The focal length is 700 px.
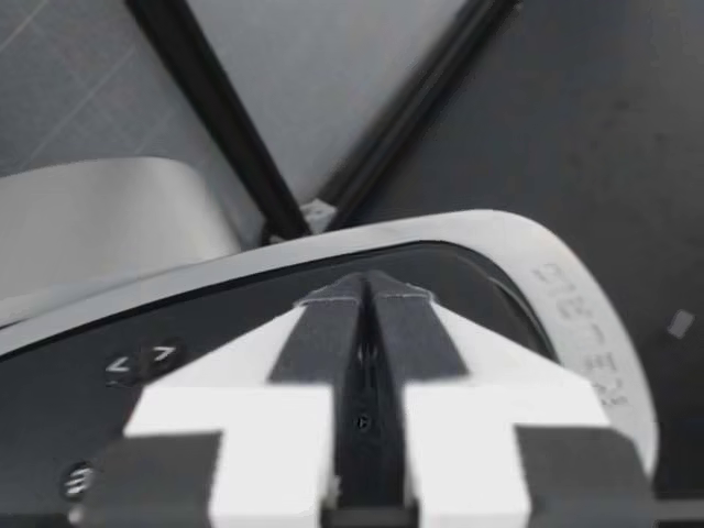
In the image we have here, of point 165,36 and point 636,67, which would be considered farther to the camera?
point 636,67

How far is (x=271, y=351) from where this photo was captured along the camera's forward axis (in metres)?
0.080

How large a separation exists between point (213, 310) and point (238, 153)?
169mm

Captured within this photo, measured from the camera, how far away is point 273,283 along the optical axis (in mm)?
168

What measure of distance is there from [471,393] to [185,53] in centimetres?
27.0

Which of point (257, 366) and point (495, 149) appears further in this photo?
point (495, 149)

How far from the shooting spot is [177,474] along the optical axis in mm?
56

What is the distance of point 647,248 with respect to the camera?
1.545 ft

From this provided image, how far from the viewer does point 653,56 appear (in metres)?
0.524

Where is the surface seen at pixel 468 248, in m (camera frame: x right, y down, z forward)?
(0.023, -0.003, 0.172)

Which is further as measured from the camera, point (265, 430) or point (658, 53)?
point (658, 53)

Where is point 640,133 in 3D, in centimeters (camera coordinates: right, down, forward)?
(19.1, -9.1, 50.4)

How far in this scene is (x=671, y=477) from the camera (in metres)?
0.415

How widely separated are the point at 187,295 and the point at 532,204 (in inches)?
14.75

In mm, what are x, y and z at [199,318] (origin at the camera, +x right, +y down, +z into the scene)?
(-41, 14, 165)

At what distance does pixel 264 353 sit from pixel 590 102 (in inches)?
19.39

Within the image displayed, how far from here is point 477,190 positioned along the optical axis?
51.9 centimetres

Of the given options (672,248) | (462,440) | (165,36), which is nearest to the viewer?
(462,440)

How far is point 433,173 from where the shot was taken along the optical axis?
534 mm

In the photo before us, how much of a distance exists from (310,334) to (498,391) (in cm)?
2.7

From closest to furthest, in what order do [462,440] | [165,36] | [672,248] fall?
[462,440] → [165,36] → [672,248]

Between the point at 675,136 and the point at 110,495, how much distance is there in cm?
51.2

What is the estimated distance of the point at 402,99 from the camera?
1.823ft
